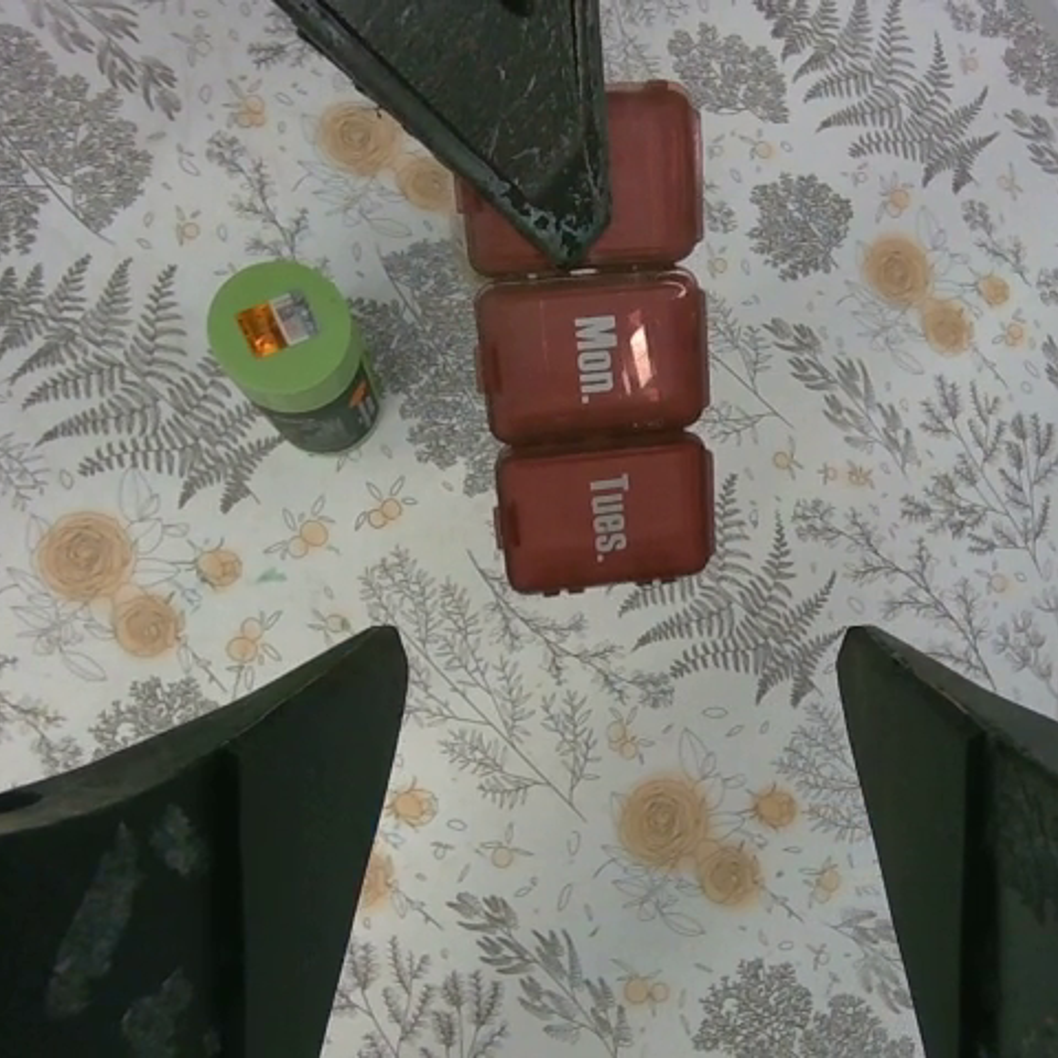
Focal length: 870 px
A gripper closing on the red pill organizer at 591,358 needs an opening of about 27 millimeters.
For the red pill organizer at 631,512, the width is 26 millimeters.
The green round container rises 107 millimeters from the work surface.
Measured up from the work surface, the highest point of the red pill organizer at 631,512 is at 267 millimeters.
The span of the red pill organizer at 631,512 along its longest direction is 40 millimeters.
